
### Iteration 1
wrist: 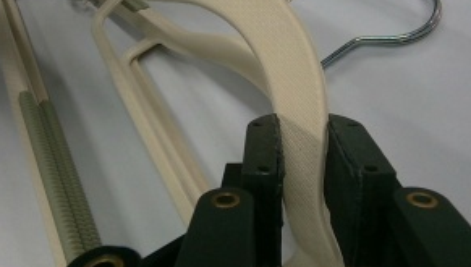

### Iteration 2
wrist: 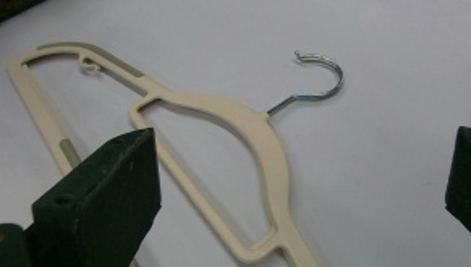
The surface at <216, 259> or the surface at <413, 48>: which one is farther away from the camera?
the surface at <413, 48>
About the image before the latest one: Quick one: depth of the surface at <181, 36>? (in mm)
192mm
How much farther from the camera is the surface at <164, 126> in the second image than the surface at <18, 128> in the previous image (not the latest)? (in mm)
72mm
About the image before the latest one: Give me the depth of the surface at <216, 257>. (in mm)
53mm
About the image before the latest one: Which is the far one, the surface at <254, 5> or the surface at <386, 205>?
the surface at <254, 5>
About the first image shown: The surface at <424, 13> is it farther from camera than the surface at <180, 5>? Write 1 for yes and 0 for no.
0
